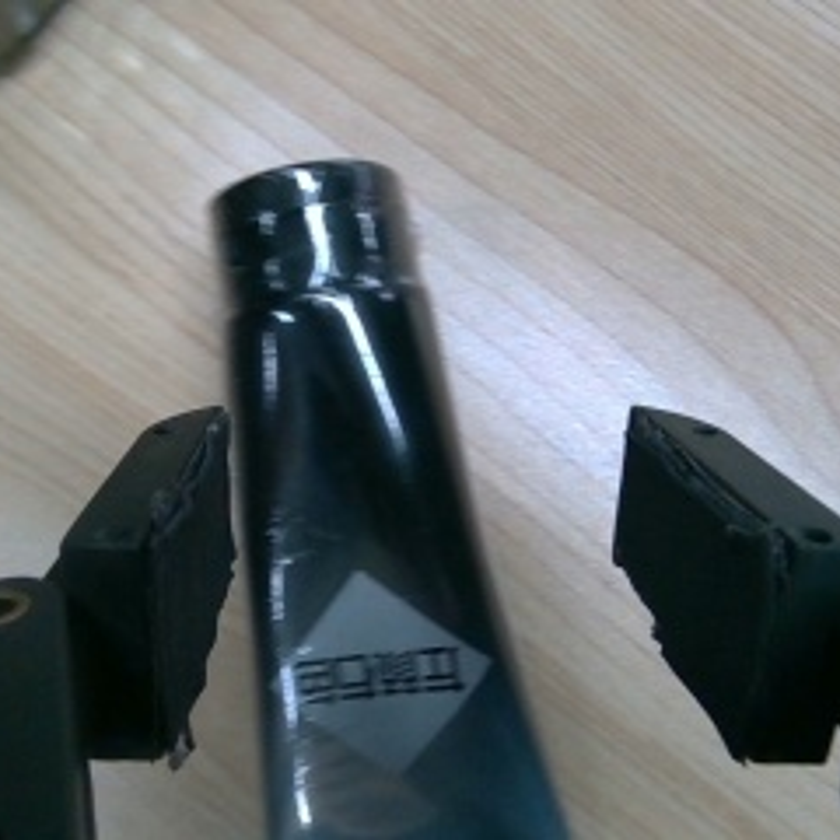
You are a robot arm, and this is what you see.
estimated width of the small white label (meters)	0.03
